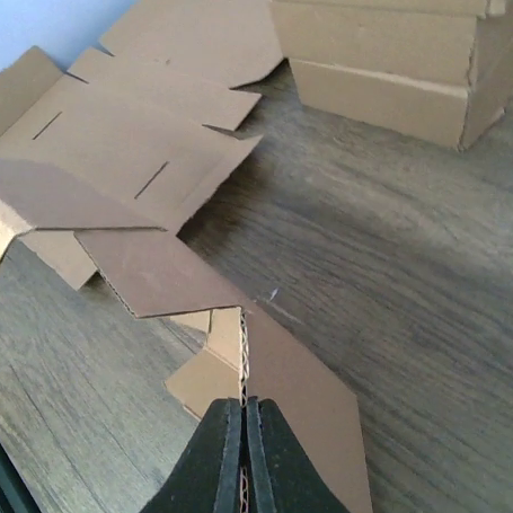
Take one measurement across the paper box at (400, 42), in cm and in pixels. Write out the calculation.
Physical size: about 19.3 cm
Endpoints: (281, 46), (509, 40)
Apparent size = sqrt((509 - 281)^2 + (46 - 40)^2) = 228 px
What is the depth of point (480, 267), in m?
0.334
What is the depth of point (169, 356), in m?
0.390
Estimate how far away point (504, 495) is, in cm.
26.2
